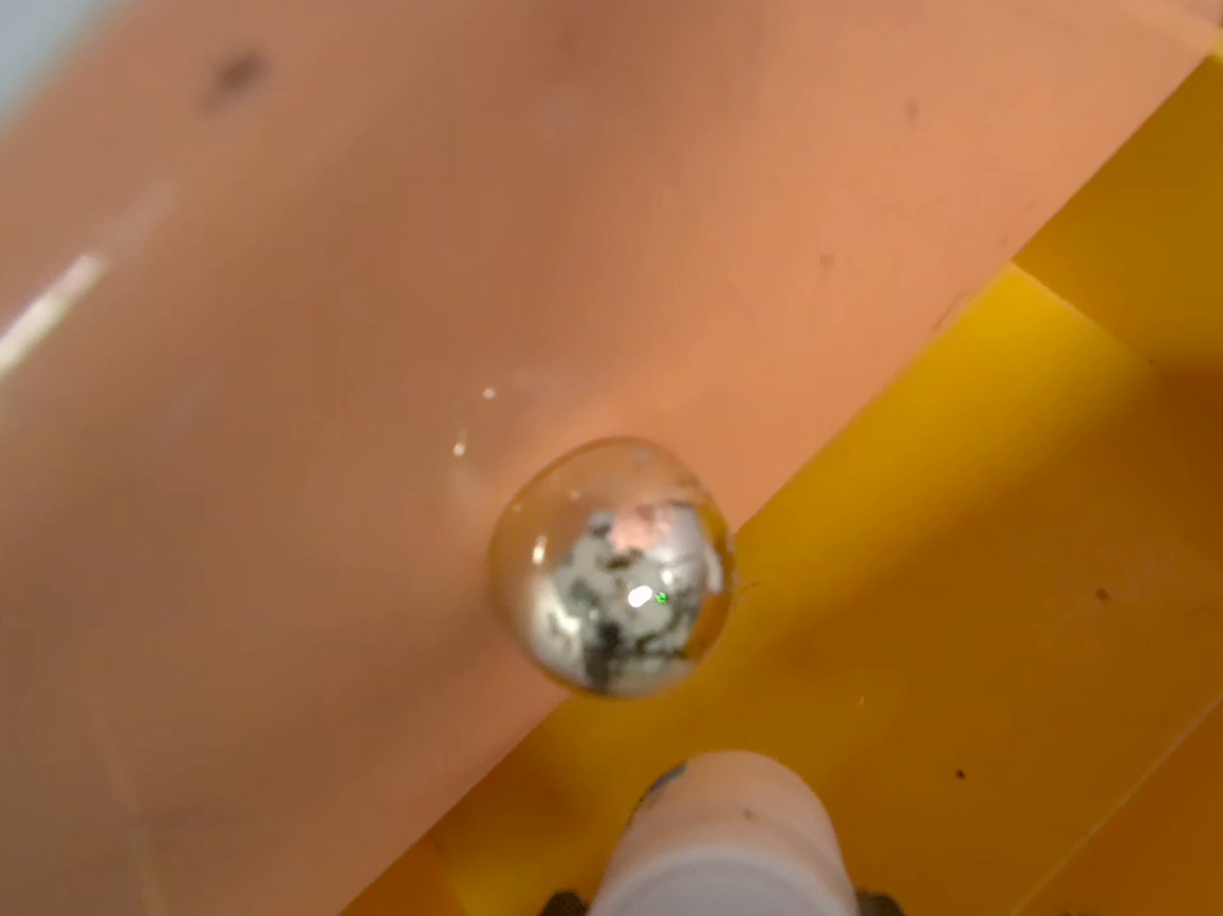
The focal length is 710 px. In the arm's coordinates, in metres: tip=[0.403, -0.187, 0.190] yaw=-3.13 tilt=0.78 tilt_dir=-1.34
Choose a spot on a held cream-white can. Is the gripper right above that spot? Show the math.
Held cream-white can: pixel (712, 835)
Where the gripper would land: (714, 910)
Error right in the picture: about 0.005 m
Error up in the picture: about 0.012 m
Picture right, in the arm's axes = (cos(yaw), sin(yaw)) = (cos(-3.13), sin(-3.13)) = (-1.000, -0.012)
Picture up, in the arm's axes = (-sin(yaw), cos(yaw)) = (0.012, -1.000)
Move = error right * picture right + error up * picture up = 0.005 * (-1.000, -0.012) + 0.012 * (0.012, -1.000) = (-0.005, -0.012) m
New position = tip + move = (0.403, -0.187) + (-0.005, -0.012) = (0.398, -0.199) m
Distance to move = sqrt((-0.005)^2 + (-0.012)^2) = 0.013 m
Lined up (within 0.02 m)? 0.013 < 0.02, so yes
